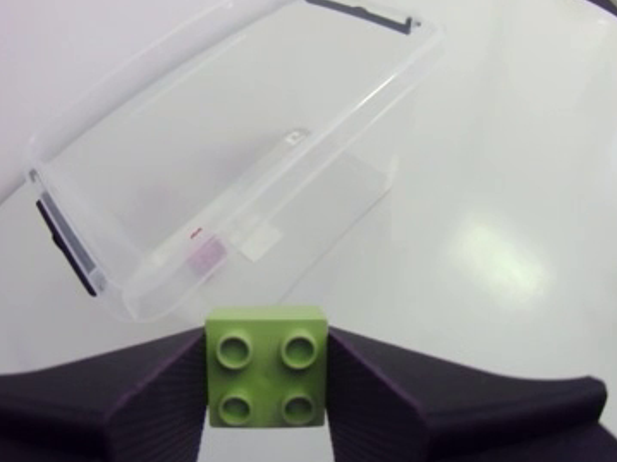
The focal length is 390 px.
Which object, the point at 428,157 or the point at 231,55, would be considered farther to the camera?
the point at 428,157

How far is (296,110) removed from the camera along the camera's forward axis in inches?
17.24

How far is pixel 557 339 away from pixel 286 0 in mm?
393

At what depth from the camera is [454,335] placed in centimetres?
30.5

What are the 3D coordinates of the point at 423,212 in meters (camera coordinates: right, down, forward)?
(0.113, -0.018, 0.371)

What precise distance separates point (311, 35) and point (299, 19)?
0.019 meters

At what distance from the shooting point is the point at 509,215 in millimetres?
359

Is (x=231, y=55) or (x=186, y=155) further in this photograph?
(x=186, y=155)

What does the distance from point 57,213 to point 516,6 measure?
807mm

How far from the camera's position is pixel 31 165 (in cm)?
21.8

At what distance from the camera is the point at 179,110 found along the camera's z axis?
32.1cm

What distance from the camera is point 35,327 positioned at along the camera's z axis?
1.114 ft

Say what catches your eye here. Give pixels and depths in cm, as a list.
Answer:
- green brick (268, 366): 9.6 cm

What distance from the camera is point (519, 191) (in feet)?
1.220

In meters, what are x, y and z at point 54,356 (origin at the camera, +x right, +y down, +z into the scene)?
(-0.256, 0.130, 0.321)

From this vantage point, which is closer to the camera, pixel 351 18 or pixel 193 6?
pixel 351 18

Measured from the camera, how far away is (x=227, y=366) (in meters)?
0.093

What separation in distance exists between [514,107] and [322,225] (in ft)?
1.093
